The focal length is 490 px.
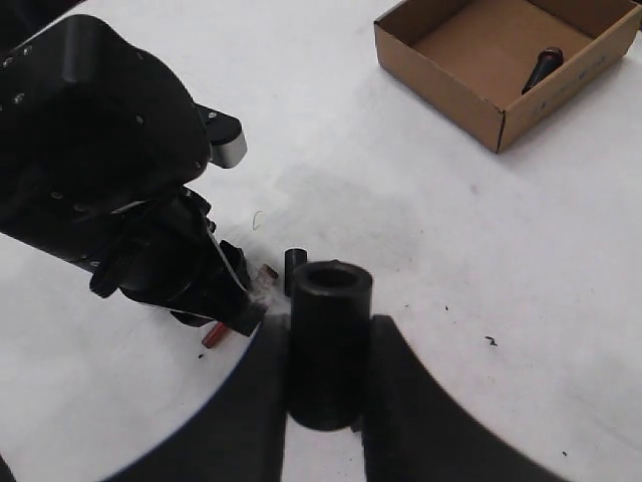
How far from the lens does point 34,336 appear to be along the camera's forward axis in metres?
0.40

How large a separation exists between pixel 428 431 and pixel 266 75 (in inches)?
18.18

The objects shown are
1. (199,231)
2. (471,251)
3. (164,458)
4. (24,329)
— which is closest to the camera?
(164,458)

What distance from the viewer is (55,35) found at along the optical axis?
0.17 metres

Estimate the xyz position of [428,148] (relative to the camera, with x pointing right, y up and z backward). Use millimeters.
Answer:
(86, 61, -417)

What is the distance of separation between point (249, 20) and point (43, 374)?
15.48 inches

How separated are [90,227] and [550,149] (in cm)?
33.9

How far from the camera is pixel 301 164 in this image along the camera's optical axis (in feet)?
1.43

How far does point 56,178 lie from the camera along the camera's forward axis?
0.600 ft

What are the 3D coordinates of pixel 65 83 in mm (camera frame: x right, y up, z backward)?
(-83, 43, -157)

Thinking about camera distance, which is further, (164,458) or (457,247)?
(457,247)

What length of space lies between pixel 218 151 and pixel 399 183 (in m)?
0.17

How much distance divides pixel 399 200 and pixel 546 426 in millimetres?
187

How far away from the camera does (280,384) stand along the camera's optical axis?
0.280ft

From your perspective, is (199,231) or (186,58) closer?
(199,231)

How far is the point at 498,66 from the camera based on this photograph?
0.44m

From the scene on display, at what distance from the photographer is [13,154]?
171mm

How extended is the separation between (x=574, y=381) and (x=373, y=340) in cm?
27.0

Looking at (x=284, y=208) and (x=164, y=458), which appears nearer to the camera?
(x=164, y=458)

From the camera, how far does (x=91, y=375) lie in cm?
37.8

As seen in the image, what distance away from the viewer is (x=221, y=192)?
0.44 meters

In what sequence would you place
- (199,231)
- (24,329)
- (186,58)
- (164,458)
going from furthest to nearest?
(186,58) > (24,329) > (199,231) > (164,458)

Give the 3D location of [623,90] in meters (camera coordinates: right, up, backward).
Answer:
(0.244, 0.106, -0.408)
